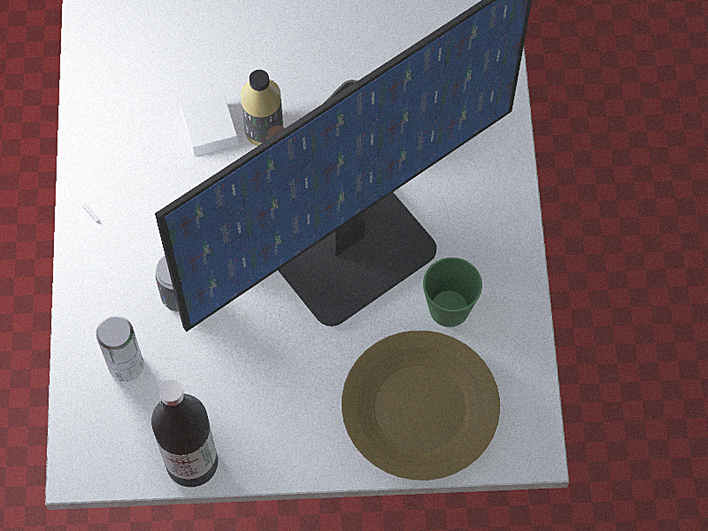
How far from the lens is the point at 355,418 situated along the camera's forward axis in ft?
7.741

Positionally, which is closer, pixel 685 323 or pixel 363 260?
pixel 363 260

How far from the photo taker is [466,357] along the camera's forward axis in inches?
94.37

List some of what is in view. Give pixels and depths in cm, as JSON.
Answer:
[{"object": "monitor", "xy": [345, 177], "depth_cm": 223.4}, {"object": "can", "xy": [119, 348], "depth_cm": 228.0}]

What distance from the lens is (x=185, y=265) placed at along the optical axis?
6.958 feet

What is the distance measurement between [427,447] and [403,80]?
563 mm

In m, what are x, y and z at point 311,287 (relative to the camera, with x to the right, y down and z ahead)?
(-0.065, 0.033, 2.452)

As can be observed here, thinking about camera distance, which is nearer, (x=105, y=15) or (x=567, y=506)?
(x=105, y=15)

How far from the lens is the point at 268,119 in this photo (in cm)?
248.7

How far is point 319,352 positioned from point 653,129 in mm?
1457

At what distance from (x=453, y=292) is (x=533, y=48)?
1.377 meters

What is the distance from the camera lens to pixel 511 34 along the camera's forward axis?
221.9 centimetres

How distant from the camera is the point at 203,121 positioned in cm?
254.6

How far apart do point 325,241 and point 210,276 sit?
0.326 meters

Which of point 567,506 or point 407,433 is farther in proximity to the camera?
point 567,506

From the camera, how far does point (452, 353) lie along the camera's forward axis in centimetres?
240.2

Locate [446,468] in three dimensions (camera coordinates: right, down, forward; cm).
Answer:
(13.3, 29.1, 232.6)

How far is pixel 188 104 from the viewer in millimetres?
2559
